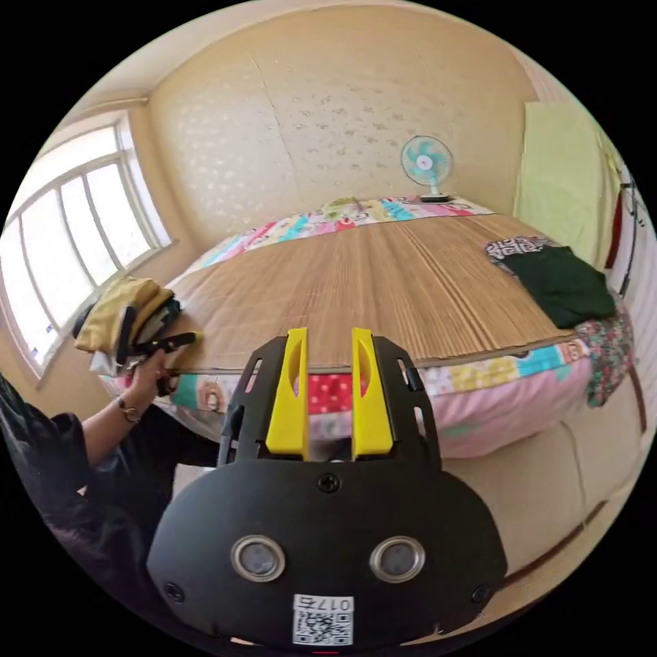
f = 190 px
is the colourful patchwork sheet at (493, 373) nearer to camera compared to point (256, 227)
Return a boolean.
true
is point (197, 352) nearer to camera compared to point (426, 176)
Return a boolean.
true
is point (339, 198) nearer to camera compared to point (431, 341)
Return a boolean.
false
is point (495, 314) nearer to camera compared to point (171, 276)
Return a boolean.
true
